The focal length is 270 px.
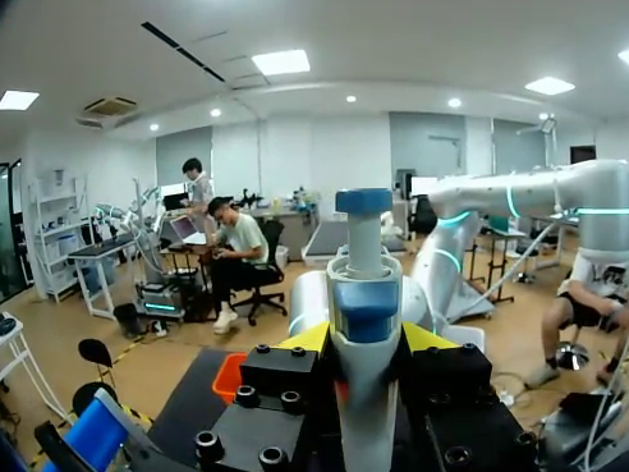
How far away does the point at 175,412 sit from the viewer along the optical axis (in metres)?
0.521

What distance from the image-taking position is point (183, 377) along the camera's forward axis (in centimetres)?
65.8

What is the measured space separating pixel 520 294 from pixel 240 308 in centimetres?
300.2

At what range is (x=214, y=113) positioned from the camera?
4263 millimetres

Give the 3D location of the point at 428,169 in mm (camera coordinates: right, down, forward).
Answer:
(2291, -1351, 5037)

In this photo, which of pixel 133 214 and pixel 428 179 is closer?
pixel 133 214

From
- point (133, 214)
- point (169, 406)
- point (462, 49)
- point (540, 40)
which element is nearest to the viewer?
point (169, 406)

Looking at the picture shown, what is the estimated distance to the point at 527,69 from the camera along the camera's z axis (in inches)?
82.99

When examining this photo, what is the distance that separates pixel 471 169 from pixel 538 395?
498.3cm

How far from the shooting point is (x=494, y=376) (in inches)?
51.81

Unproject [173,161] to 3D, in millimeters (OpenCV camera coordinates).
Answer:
(-3324, -1615, 5503)

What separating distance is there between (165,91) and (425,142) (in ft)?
15.747

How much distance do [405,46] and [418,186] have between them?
3.141m

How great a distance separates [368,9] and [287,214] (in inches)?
117.93

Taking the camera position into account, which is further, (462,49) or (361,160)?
(361,160)

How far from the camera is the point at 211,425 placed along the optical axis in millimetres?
497

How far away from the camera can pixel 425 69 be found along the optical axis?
2.841m

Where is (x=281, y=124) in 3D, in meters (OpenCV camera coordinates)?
(-0.690, -2.123, 4.936)

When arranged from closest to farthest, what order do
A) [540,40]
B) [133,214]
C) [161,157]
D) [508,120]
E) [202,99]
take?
[540,40]
[133,214]
[202,99]
[508,120]
[161,157]

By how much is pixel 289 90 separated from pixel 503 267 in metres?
3.520

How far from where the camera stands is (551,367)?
110.0 centimetres

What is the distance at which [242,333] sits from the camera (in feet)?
7.469

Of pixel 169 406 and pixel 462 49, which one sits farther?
pixel 462 49
